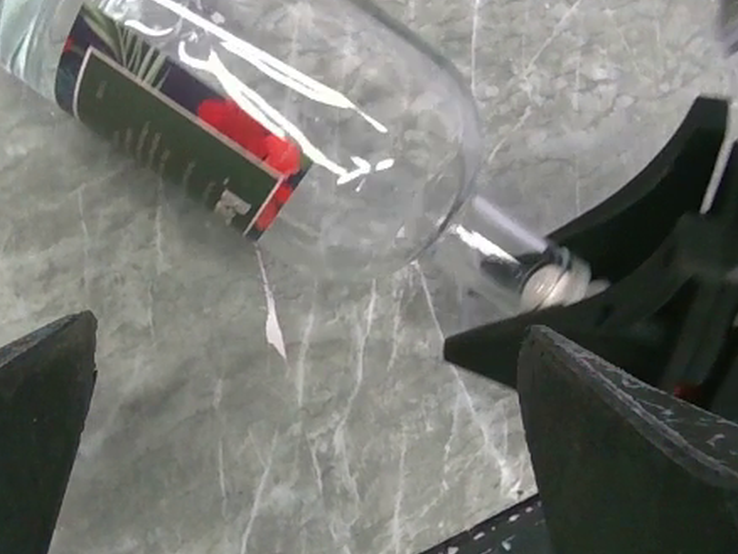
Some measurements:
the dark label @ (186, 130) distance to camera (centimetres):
21.5
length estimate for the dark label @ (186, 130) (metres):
0.077
